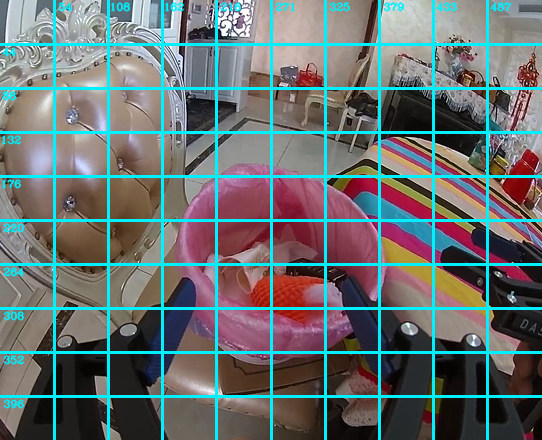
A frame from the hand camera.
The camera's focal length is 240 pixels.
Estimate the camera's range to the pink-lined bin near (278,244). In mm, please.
about 410 millimeters
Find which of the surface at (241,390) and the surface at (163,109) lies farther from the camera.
the surface at (163,109)
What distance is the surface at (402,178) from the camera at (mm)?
about 507 millimeters
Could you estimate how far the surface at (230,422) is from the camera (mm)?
about 628 millimeters
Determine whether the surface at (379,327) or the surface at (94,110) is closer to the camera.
the surface at (379,327)
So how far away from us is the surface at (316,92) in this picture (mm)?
about 2641 millimeters
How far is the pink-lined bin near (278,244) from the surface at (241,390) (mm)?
about 255 millimeters
